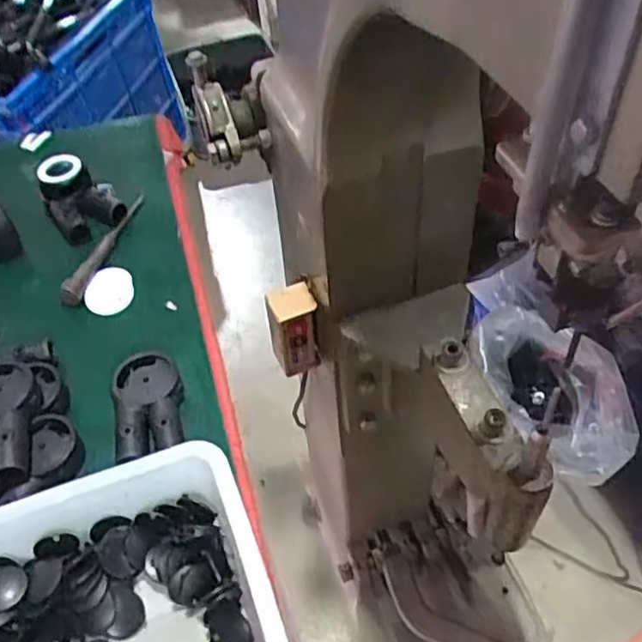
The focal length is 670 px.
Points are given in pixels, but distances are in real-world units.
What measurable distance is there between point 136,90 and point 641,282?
4.738ft

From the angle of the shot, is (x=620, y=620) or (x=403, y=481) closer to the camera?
(x=403, y=481)

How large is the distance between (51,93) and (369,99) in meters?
1.157

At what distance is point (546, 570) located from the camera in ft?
4.305

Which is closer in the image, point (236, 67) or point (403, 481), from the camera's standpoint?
point (403, 481)

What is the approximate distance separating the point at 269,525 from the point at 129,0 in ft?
3.874

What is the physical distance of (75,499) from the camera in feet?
1.490

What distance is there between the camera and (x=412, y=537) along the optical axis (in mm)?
1164

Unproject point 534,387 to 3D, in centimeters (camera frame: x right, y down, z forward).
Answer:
(21.3, 6.7, 66.9)

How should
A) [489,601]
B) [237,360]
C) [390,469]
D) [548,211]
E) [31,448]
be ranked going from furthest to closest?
[237,360] → [489,601] → [390,469] → [31,448] → [548,211]

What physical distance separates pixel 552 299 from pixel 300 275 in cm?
43.1

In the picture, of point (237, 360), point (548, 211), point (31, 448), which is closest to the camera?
point (548, 211)

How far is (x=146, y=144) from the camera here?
0.752m

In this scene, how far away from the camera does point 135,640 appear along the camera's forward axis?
0.439 m

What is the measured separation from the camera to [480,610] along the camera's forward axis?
114.3 centimetres

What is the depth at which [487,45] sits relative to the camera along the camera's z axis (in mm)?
369

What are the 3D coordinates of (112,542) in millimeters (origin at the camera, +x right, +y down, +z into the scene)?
(-146, 155, 465)

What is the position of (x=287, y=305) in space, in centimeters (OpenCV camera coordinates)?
(-3.5, -1.6, 70.9)

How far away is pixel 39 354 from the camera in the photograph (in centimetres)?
57.9

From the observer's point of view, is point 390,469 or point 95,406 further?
point 390,469

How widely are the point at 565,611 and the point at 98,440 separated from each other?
1.044 m

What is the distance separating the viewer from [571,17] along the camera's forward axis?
0.245m

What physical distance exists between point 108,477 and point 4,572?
0.307ft
